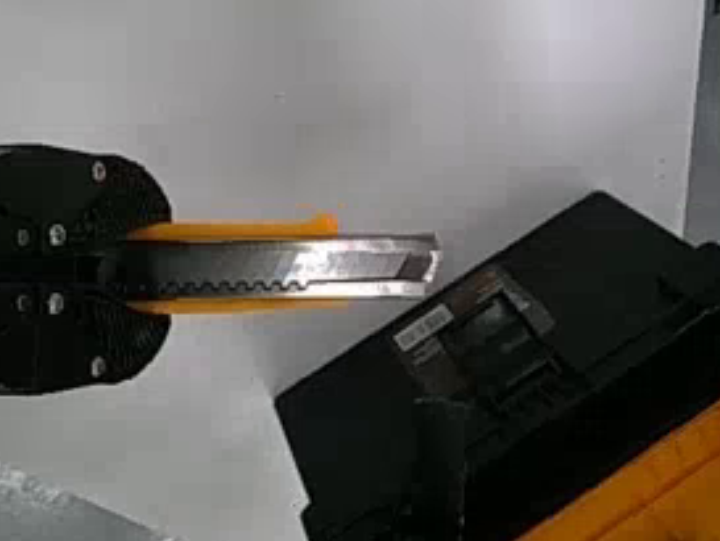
Pixel 309,199 vs pixel 222,11: how much deeper into the scene is the first?
a) 0.09 metres
b) 0.05 metres

a

Pixel 460,98 is how far from pixel 180,11?
a) 0.06 metres
b) 0.18 metres
c) 0.10 metres

b

Guess how far pixel 109,149 is from the lens.
a) 0.62 metres
b) 0.14 metres
c) 1.33 metres
d) 0.29 metres

d

the depth at pixel 460,98?
a) 0.37 metres
b) 0.56 metres
c) 0.84 metres

a

Farther one, pixel 25,207 or pixel 180,11?
a) pixel 25,207
b) pixel 180,11

b

